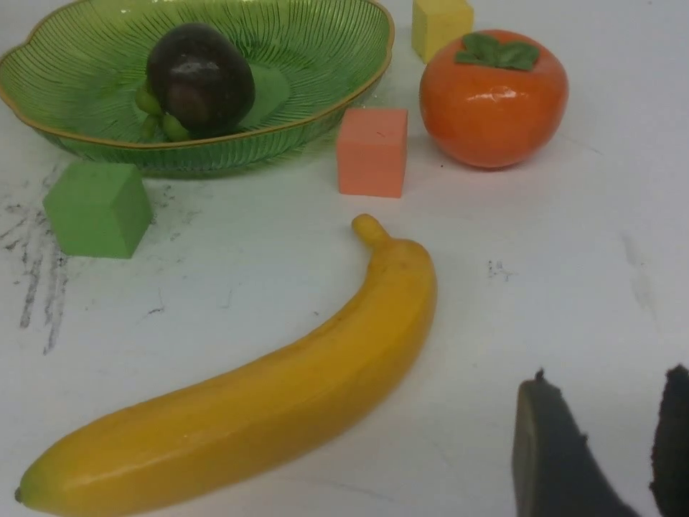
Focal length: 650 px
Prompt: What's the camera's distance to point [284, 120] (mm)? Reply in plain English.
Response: About 415 mm from the camera.

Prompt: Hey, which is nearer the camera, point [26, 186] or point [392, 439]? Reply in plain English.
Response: That's point [392, 439].

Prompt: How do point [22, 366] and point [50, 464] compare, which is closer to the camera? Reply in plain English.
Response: Point [50, 464] is closest.

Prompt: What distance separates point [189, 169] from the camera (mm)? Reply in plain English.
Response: Its depth is about 360 mm.

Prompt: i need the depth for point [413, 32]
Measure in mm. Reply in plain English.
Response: 479 mm, roughly.

